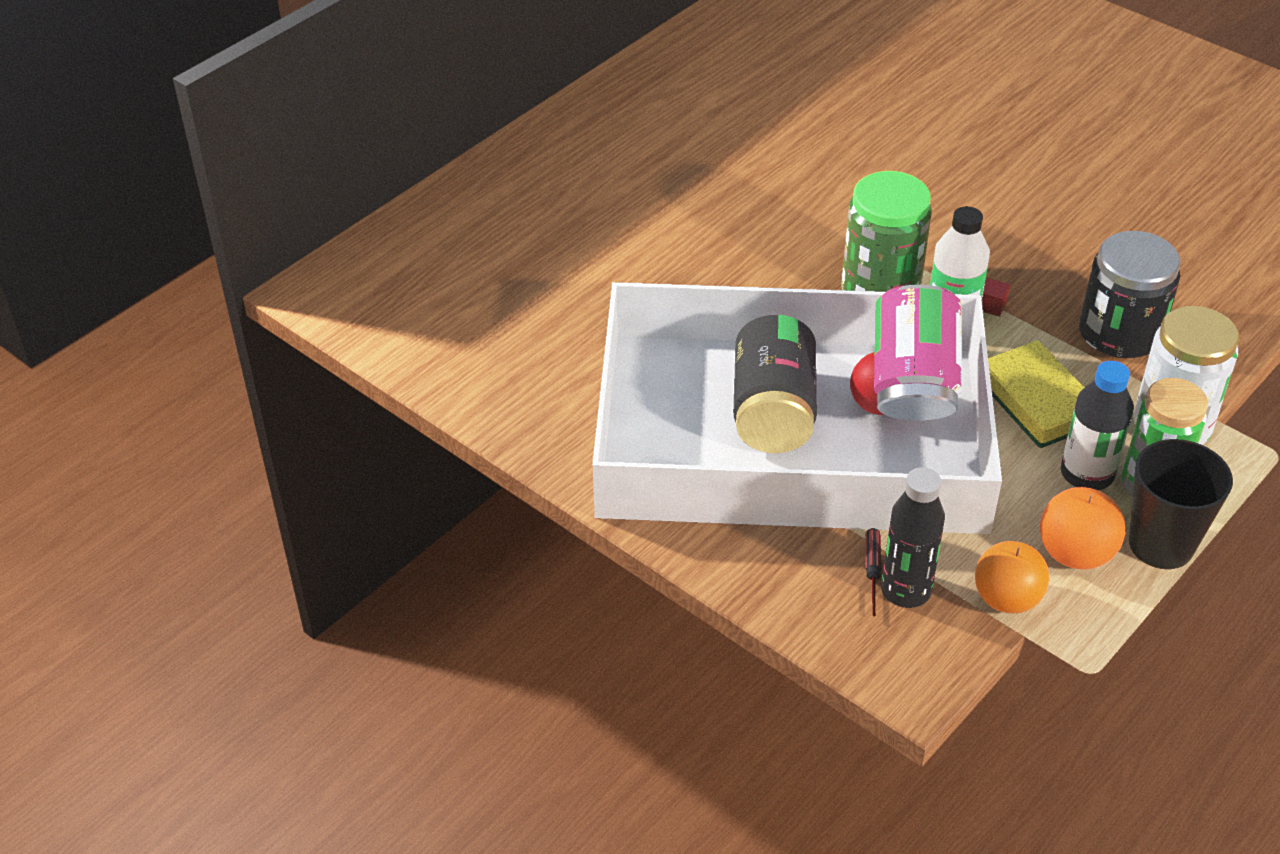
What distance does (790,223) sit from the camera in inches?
78.54

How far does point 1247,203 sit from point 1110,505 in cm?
59.5

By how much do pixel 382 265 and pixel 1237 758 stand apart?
4.033ft

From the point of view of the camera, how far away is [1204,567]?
7.932 ft

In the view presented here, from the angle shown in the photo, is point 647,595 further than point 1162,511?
Yes

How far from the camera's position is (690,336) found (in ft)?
6.08

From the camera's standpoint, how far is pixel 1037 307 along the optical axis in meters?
1.89

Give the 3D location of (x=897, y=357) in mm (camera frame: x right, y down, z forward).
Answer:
(245, -66, 1657)

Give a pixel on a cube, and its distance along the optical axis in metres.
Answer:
(994,296), 1.864 metres

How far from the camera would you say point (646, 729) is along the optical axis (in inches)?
88.04

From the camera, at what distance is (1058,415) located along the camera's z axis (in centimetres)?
173.6

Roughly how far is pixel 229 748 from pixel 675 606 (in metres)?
0.62

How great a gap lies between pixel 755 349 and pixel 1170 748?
882mm

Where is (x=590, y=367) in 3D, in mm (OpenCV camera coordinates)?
(-52, -63, 1830)

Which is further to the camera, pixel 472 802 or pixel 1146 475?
pixel 472 802

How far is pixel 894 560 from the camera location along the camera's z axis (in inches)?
61.72

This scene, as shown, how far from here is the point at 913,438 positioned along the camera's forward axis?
1.75 meters

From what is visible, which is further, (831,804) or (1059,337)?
(831,804)
